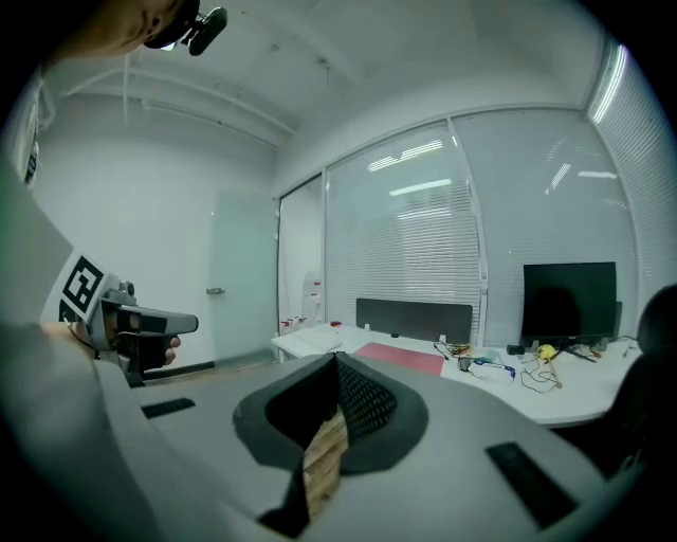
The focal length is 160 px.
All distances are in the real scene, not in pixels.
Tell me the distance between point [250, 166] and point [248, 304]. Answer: Approximately 6.3 feet
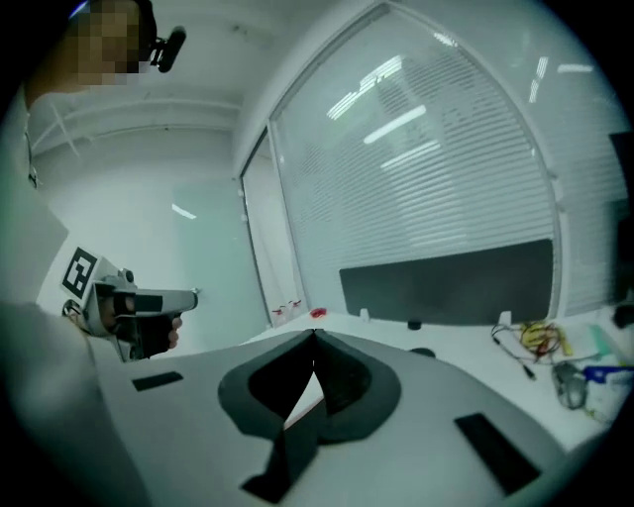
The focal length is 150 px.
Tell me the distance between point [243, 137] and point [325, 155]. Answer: Approximately 4.7 feet
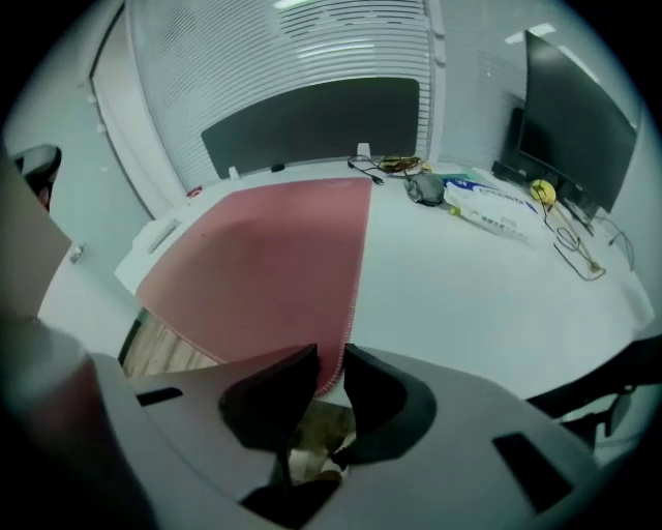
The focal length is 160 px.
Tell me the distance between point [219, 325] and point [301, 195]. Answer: Approximately 0.9 feet
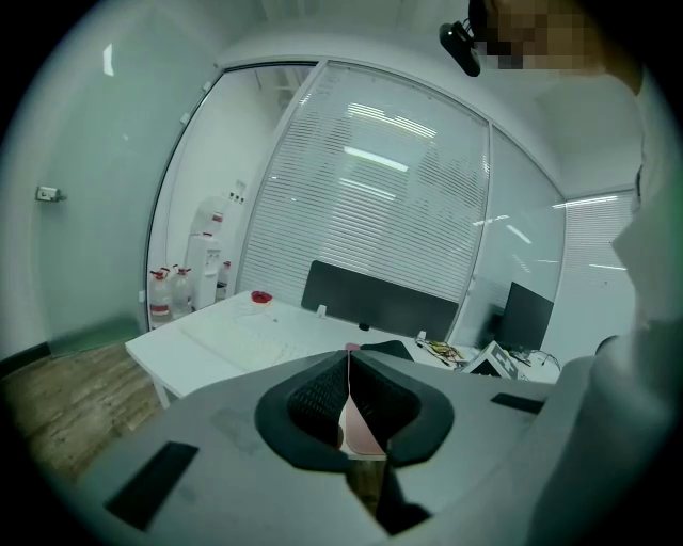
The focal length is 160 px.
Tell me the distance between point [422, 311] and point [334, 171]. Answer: Approximately 2.7 feet
